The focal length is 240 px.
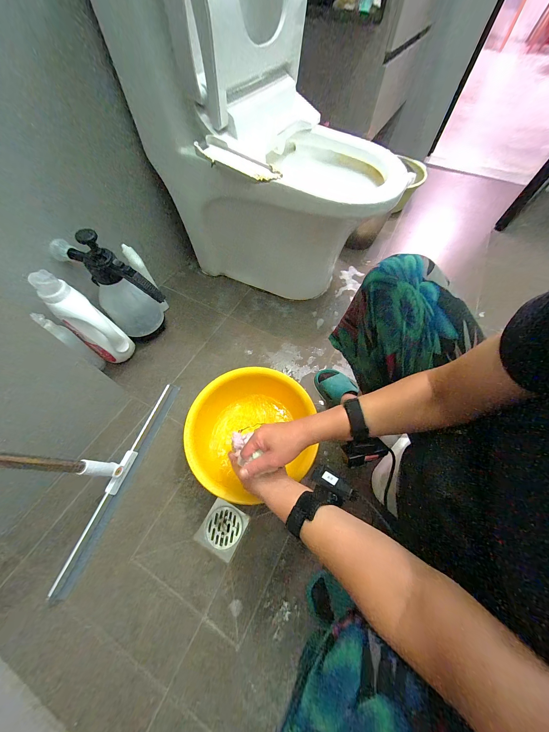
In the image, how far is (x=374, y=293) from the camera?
1.273 feet

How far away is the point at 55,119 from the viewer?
562 mm

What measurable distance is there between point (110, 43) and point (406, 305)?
80.4cm

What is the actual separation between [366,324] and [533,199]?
152.1cm

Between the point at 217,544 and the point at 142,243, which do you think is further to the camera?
the point at 142,243

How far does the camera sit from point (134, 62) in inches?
19.26

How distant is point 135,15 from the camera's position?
429 mm

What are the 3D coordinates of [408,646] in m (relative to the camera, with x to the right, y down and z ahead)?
(0.119, 0.249, 0.211)

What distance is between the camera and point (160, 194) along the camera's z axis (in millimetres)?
738

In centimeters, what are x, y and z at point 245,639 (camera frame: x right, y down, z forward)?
(-5.8, 53.8, 46.6)

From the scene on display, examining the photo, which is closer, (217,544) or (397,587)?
(397,587)

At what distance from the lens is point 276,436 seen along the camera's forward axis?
1.251ft

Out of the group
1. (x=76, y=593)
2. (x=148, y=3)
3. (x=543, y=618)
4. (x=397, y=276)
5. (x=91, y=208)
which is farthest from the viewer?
(x=91, y=208)

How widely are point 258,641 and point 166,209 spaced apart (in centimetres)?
114.4

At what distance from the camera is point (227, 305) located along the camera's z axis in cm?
88.4

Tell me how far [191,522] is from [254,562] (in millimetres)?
171

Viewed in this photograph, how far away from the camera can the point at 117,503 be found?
55.8cm

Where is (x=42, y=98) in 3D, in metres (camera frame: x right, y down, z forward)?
(-0.523, -0.603, 0.536)

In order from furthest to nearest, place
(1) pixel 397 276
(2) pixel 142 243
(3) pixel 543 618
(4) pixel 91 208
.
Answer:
(2) pixel 142 243, (4) pixel 91 208, (1) pixel 397 276, (3) pixel 543 618

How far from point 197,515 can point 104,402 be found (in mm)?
408

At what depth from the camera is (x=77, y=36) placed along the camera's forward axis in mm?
487

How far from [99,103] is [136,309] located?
48.1cm

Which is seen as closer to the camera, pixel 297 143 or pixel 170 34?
pixel 170 34
